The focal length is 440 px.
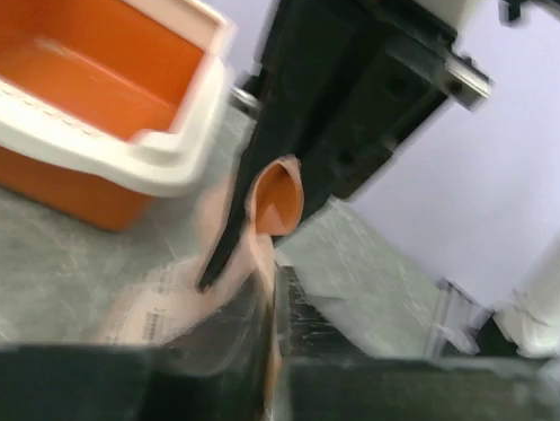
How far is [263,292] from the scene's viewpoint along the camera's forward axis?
11.3 centimetres

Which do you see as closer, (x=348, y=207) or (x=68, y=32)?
(x=68, y=32)

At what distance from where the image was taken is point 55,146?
34.6 centimetres

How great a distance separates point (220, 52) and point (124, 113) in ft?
0.610

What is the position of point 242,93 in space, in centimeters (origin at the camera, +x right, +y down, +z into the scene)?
(-1.8, -5.7, 21.6)

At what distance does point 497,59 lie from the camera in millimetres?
691

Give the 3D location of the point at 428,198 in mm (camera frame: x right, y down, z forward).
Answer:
(272, -23, 800)

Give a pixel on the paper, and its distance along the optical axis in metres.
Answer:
(269, 288), 0.118 metres

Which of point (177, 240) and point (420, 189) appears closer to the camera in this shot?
point (177, 240)

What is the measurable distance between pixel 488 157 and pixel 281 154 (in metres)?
0.676

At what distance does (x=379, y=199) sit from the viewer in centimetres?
84.1

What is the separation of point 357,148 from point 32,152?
11.33 inches

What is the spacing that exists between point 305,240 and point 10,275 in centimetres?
39.2

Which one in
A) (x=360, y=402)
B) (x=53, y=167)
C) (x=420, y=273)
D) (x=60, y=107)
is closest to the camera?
(x=360, y=402)

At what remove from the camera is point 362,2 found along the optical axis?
0.138 meters

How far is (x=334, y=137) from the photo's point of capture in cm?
15.9

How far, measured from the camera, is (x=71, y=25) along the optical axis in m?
0.635

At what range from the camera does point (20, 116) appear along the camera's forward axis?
34.5cm
